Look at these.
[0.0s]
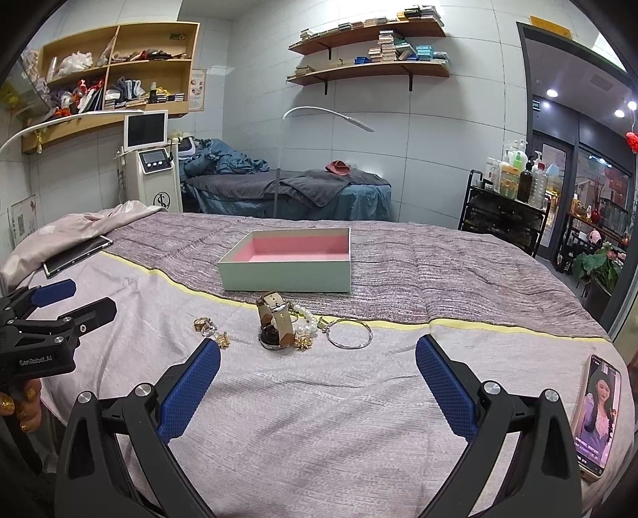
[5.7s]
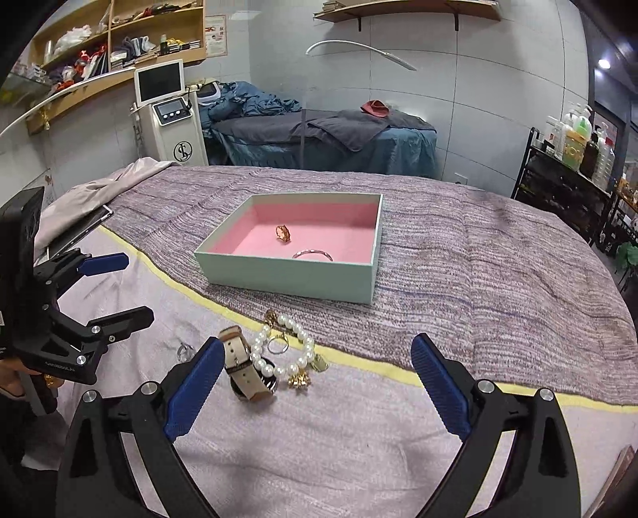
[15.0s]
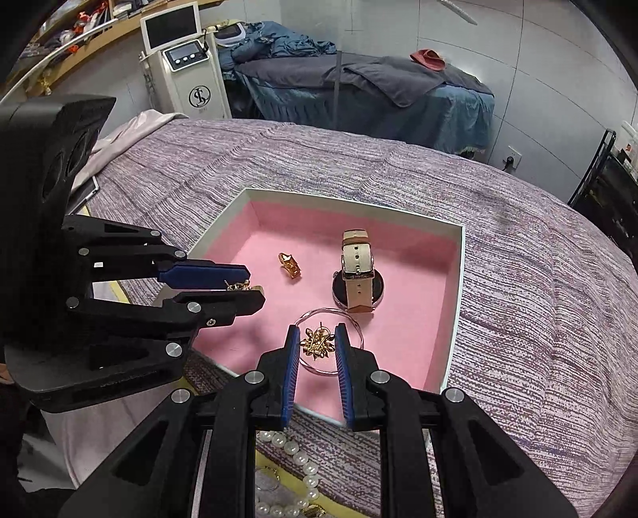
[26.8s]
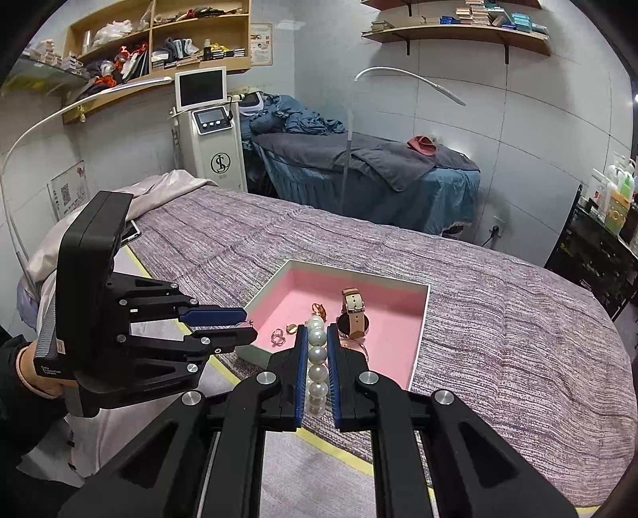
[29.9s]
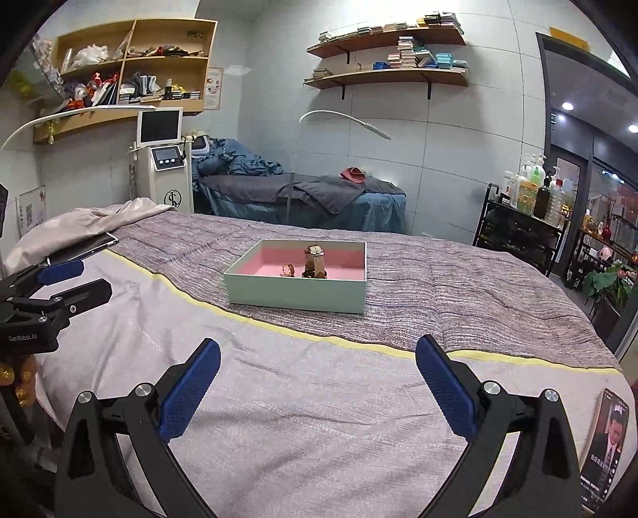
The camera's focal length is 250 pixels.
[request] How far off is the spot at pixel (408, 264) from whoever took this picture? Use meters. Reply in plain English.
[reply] Close to 0.428 metres.
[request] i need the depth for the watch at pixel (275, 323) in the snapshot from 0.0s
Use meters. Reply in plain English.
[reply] 0.231 metres, roughly.
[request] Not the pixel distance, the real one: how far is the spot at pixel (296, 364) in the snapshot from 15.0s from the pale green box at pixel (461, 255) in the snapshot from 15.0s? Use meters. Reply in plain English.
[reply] About 0.119 metres, straight-line.
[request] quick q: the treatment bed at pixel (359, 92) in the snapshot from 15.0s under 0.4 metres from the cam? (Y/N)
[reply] N
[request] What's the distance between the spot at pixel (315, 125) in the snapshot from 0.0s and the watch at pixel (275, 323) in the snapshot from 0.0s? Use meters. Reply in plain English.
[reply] I'd say 1.873 metres.
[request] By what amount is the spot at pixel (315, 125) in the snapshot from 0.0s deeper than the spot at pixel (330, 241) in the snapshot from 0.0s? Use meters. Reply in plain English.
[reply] Something like 1.229 metres.
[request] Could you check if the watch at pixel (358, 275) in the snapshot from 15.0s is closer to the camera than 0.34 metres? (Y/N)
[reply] Y
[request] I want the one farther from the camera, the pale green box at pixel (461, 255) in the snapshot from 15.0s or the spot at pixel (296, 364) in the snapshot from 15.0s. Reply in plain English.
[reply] Probably the pale green box at pixel (461, 255) in the snapshot from 15.0s.
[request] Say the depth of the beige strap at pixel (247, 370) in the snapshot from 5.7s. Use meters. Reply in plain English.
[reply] Looks like 0.140 metres.
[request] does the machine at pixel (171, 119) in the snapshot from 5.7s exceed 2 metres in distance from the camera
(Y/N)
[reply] N
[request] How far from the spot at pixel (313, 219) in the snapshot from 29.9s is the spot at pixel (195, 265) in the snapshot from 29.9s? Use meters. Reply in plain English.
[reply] Straight line: 0.704 metres.
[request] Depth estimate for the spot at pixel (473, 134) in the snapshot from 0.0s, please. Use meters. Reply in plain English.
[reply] Close to 1.013 metres.
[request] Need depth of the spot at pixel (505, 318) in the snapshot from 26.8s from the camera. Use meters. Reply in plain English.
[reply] Estimated at 0.261 metres.
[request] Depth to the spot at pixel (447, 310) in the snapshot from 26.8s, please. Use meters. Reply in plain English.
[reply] 0.296 metres from the camera.
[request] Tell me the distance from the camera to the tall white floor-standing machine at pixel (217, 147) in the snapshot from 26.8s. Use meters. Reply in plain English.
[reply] It's roughly 1.273 metres from the lens.
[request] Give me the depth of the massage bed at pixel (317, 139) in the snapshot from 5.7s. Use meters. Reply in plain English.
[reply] Its depth is about 0.867 metres.
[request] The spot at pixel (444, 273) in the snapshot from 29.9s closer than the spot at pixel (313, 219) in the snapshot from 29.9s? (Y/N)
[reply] Y
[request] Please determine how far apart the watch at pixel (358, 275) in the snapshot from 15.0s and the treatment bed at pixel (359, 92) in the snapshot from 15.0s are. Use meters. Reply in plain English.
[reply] 0.737 metres or so.
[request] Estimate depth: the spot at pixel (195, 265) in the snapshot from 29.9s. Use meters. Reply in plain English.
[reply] Its depth is about 0.437 metres.
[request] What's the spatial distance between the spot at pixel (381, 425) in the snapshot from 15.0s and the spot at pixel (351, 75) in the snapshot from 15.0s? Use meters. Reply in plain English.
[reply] About 0.852 metres, straight-line.
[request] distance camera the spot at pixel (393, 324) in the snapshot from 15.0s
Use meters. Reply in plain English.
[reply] Somewhere near 0.170 metres.
